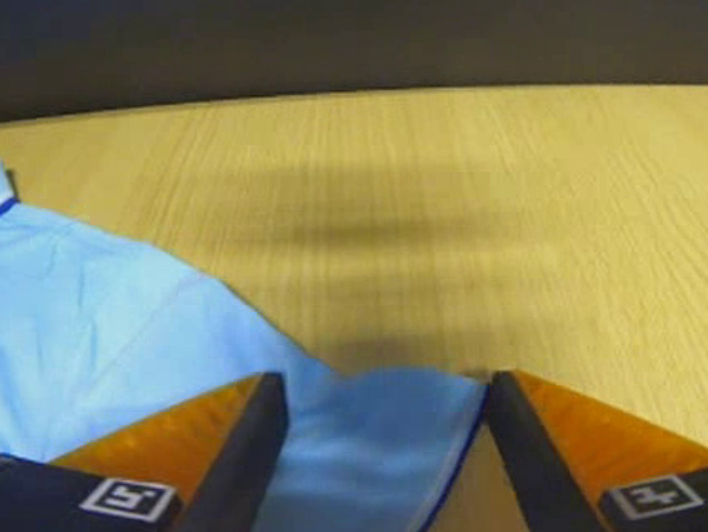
What's farther from the viewpoint: the table at (582, 225) or the spot at (205, 514)? Answer: table at (582, 225)
What's farther from the viewpoint: the spot at (297, 474) or the spot at (227, 34)? Answer: spot at (227, 34)
What's farther from the viewpoint: the spot at (204, 109) or the spot at (10, 10)? Answer: spot at (204, 109)
What's farther from the viewpoint: the spot at (415, 247) or the spot at (608, 336)? Answer: spot at (415, 247)
Quick check: how far is the spot at (10, 10) from the table at (582, 225) (meters)? Leave out the unit. Answer: 0.346
